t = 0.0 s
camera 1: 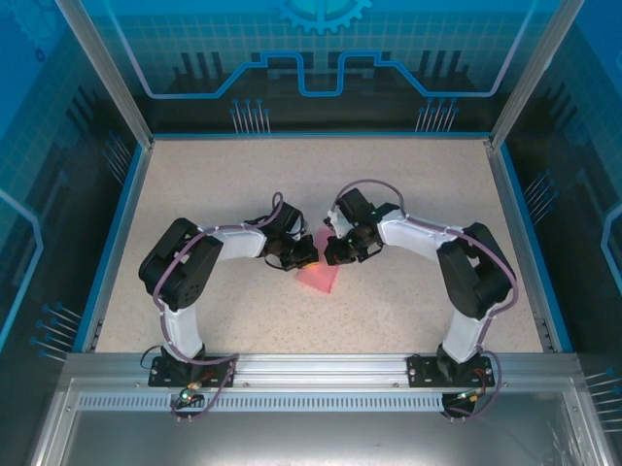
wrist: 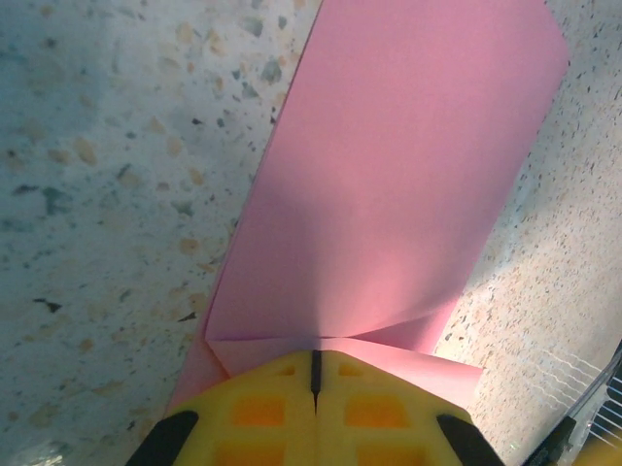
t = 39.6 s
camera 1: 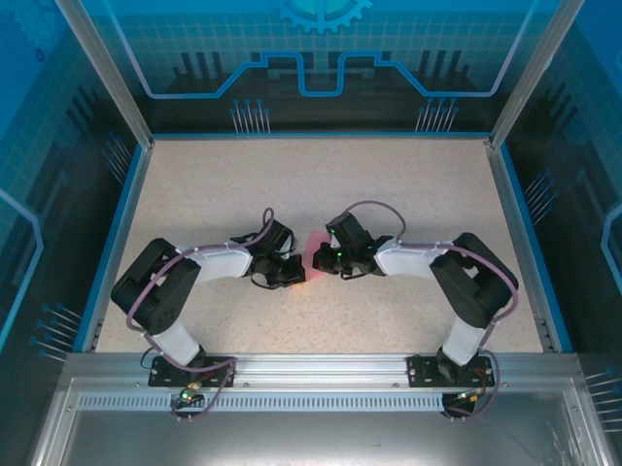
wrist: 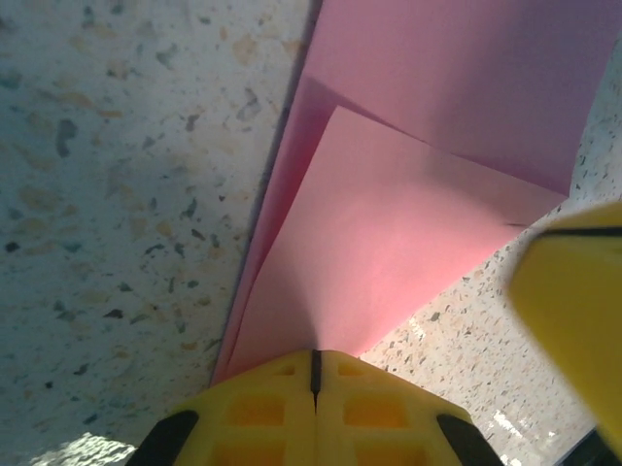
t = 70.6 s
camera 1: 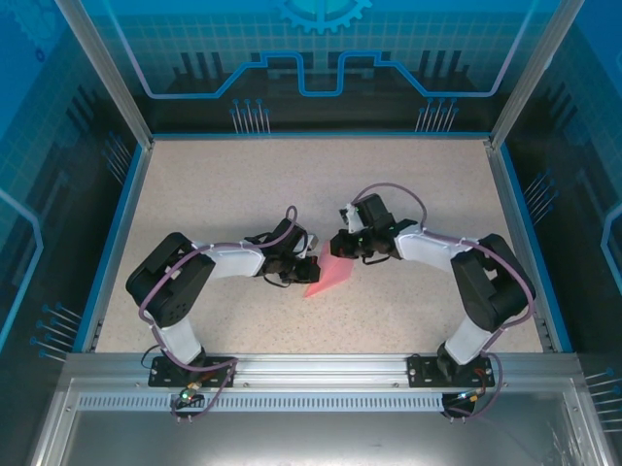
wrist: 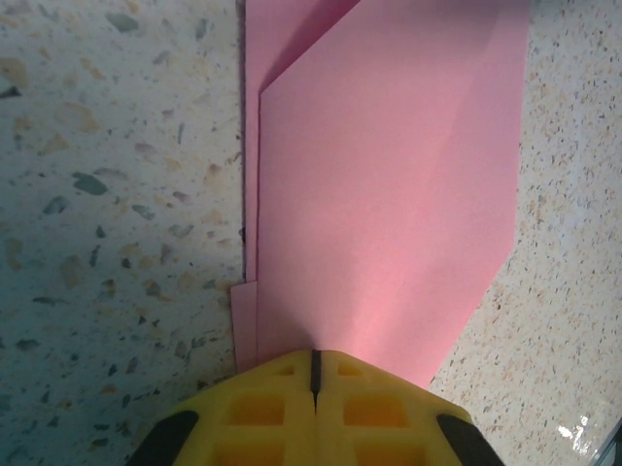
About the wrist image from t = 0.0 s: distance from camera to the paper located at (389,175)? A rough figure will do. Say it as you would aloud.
nine centimetres
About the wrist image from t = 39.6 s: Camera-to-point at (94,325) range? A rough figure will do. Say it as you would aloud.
six centimetres
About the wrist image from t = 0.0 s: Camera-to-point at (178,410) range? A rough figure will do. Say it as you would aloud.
seven centimetres
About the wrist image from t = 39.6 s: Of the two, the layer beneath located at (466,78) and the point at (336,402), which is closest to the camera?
the point at (336,402)
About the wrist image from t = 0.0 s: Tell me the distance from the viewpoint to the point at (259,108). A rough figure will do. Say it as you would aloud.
six centimetres
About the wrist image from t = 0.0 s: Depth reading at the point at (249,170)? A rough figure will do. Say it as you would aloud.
six centimetres
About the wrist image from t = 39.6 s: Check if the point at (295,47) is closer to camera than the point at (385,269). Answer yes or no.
yes
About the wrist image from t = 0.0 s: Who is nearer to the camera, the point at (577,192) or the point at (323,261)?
the point at (323,261)
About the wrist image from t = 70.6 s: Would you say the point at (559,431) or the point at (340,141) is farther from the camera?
the point at (559,431)
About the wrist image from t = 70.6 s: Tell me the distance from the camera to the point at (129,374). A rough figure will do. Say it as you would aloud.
seven centimetres
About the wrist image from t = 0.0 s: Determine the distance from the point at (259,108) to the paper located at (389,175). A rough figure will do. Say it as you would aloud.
four centimetres
